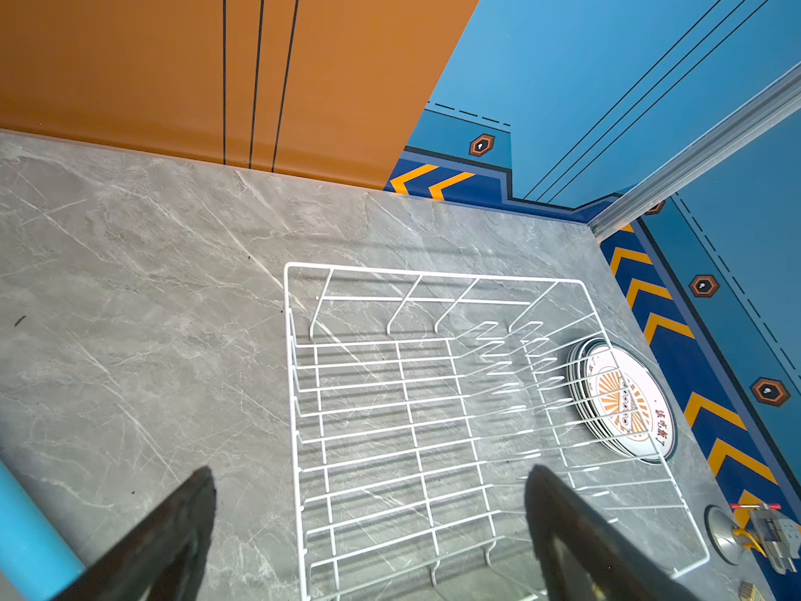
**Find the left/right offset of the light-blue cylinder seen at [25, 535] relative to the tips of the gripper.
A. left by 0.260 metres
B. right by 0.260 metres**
A

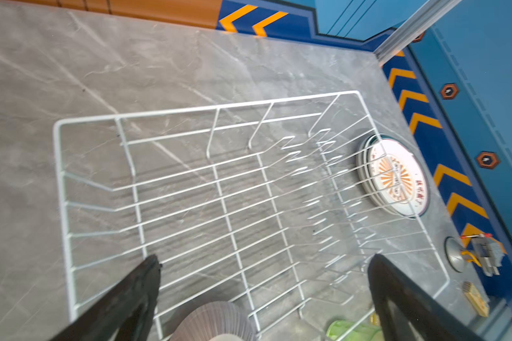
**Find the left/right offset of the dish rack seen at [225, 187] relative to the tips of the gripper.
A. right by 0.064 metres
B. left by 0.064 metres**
B

